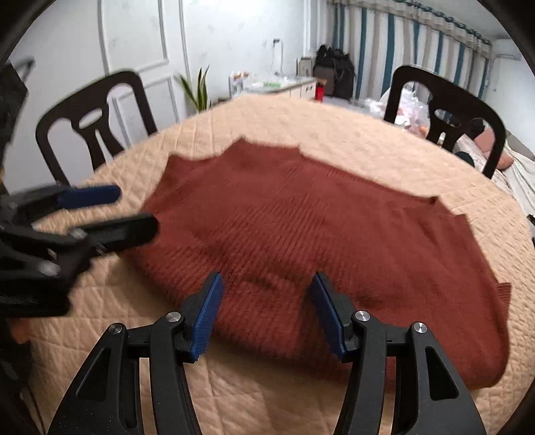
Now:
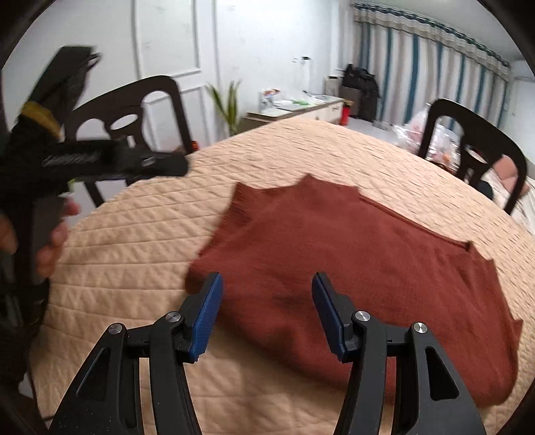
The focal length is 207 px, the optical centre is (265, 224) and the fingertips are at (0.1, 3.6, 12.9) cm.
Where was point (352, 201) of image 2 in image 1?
[291, 161]
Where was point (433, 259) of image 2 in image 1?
[384, 214]
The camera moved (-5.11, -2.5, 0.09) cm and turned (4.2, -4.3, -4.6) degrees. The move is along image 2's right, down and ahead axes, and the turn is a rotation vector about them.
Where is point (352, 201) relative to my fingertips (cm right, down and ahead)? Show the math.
Match in image 1: (291, 161)
Lens distortion: too large to triangulate
Estimated depth ≈ 22.1 cm
Right of the camera ≈ 10.0 cm
Down from the camera ≈ -2.7 cm
From the fingertips = (right, down, depth) - fingertips = (10.0, -2.7, 22.1) - (0.1, 3.6, 12.9) = (9.9, -6.3, 9.2) cm
Would closing now pinch that exact spot? no
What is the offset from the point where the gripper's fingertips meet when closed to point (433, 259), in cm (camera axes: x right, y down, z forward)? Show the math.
Match in image 1: (384, 214)
Lens distortion: too large to triangulate
Estimated depth ≈ 16.3 cm
Right of the camera ≈ 17.8 cm
Down from the camera ≈ 3.7 cm
From the fingertips = (right, down, depth) - fingertips = (17.8, 3.7, 16.3) - (0.1, 3.6, 12.9) = (17.7, 0.1, 3.4) cm
Would closing now pinch that exact spot? no
